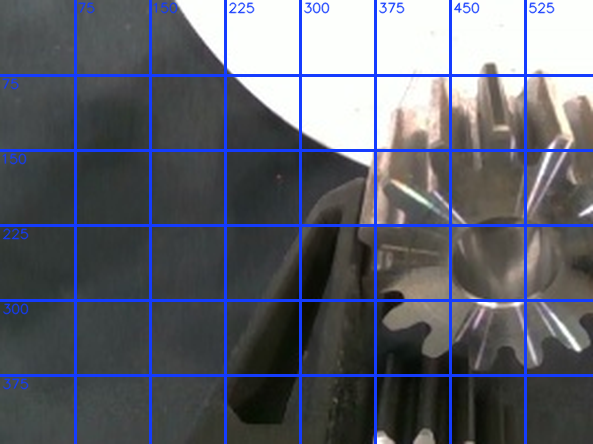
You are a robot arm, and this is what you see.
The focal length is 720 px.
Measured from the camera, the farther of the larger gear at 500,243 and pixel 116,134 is pixel 116,134.
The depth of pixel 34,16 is 16.2 cm.
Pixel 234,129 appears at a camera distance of 16.3 cm.
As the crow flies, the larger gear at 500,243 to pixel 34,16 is 11.3 cm.
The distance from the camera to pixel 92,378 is 20.7 cm.
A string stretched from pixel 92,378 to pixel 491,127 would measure 14.6 cm.
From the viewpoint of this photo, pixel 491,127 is 10.0 cm away.
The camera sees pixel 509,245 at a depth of 9.9 cm.
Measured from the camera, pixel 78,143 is 17.4 cm away.
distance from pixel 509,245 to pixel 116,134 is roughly 10.2 cm
